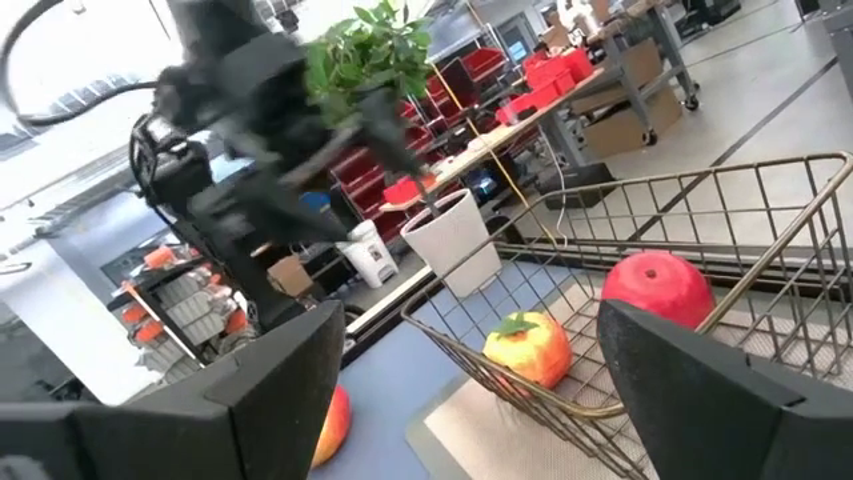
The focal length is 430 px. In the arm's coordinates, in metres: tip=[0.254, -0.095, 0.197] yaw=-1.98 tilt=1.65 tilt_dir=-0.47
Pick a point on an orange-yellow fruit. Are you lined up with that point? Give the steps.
Orange-yellow fruit: at (525, 343)
Where the gripper would land if lowered vertically: below the picture
Gap right in the picture ≈ -0.010 m
Gap up in the picture ≈ 0.236 m
Picture right, in the arm's axes = (cos(yaw), sin(yaw)) = (cos(-1.98), sin(-1.98)) = (-0.398, -0.917)
Picture up, in the arm's axes = (-sin(yaw), cos(yaw)) = (0.917, -0.398)
Move = gap right × picture right + gap up × picture up = -0.010 × (-0.398, -0.917) + 0.236 × (0.917, -0.398) = (0.220, -0.085) m
New position = tip + move = (0.254, -0.095) + (0.220, -0.085) = (0.474, -0.180) m
Distance to move = √(0.220² + (-0.085)²) = 0.236 m
Lined up (within 0.02 m)? 0.236 ≥ 0.02, so no
